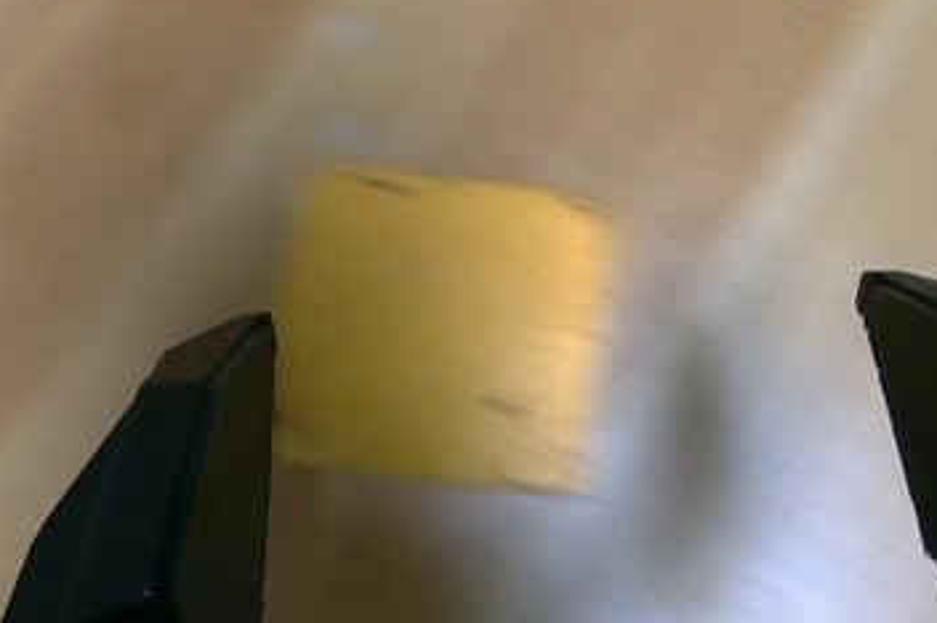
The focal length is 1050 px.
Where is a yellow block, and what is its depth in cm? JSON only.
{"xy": [445, 302], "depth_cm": 13.6}
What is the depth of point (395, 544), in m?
0.162
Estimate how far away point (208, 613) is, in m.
0.085
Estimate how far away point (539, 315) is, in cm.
13.6
